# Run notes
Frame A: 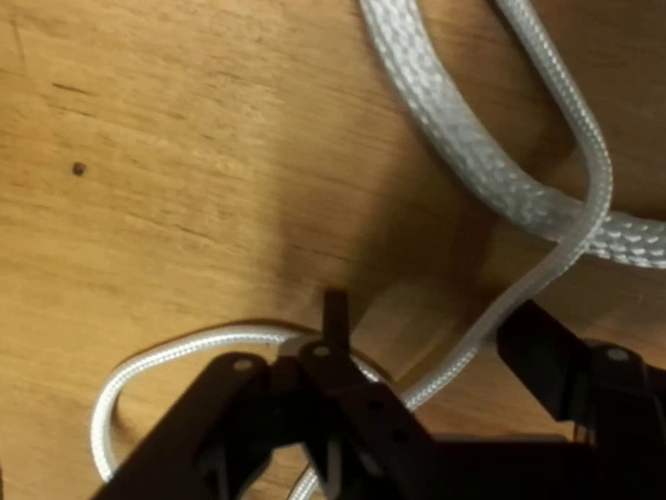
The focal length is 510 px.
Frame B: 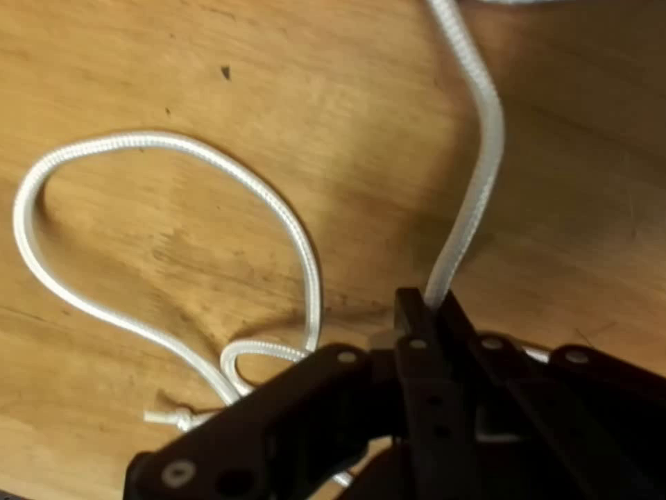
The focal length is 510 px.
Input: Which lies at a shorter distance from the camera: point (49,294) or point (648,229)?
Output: That would be point (648,229).
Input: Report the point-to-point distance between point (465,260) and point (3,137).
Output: That's roughly 19.2 cm.
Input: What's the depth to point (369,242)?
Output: Close to 20.2 cm.
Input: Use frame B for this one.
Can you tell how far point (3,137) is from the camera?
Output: Looks like 20.7 cm.
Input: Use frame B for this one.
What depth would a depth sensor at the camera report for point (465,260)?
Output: It's 19.9 cm away.
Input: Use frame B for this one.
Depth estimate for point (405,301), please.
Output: Maybe 15.5 cm.
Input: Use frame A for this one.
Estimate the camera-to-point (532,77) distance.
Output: Point (532,77) sits about 13.8 cm away.
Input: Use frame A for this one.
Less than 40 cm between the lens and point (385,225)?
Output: Yes.
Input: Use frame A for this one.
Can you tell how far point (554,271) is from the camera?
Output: Estimated at 15.0 cm.
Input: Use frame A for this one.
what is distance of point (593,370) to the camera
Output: Roughly 11.4 cm.
